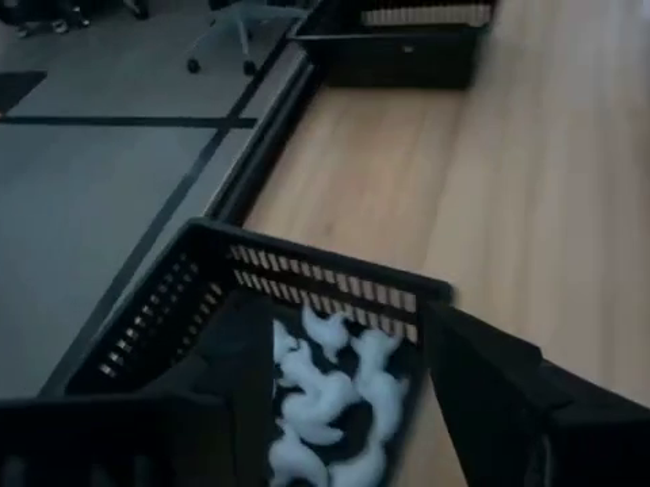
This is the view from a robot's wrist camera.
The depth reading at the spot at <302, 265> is 22 centimeters.
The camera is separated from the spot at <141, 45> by 271 centimeters.
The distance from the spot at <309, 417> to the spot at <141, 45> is 304 centimeters.
